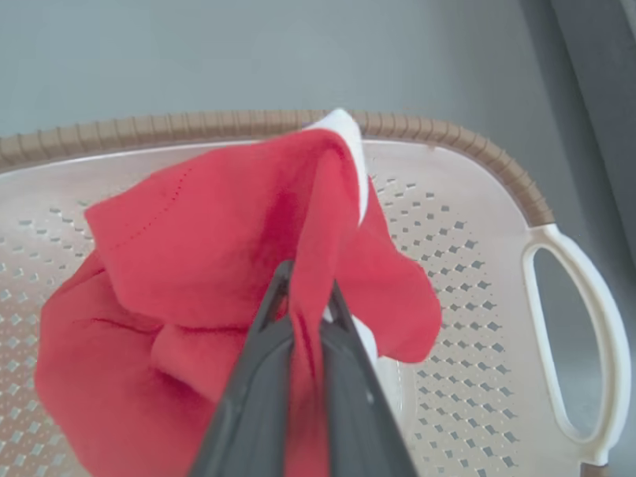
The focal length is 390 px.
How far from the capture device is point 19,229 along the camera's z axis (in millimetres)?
186

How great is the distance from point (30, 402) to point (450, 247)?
26.6 cm

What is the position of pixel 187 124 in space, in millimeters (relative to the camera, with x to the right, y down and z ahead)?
(-56, -49, 165)

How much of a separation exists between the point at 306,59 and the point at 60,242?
0.826 feet

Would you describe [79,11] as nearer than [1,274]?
No

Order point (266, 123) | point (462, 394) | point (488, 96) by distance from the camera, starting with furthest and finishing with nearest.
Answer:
1. point (488, 96)
2. point (462, 394)
3. point (266, 123)

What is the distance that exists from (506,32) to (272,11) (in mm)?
248

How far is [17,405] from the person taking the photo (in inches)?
7.93

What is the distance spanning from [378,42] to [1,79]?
0.32m

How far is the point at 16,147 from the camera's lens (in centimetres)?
14.5

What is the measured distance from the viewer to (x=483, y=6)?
0.41 metres

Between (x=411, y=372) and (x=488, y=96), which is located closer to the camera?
(x=411, y=372)

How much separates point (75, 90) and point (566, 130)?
465mm

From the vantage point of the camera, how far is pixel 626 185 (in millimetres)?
327

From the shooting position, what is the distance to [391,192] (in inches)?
9.62

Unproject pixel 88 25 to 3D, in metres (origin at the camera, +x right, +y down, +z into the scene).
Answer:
(-0.181, -0.169, 0.300)

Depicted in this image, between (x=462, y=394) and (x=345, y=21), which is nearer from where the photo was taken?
(x=462, y=394)

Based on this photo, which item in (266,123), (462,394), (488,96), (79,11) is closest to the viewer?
(266,123)

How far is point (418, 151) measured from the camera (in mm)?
206

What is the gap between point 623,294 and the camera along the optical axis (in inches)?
15.61

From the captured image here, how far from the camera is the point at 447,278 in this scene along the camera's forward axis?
0.24 metres

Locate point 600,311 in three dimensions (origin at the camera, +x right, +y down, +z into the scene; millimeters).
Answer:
(120, 31, 162)

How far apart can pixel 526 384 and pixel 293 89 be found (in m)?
0.28
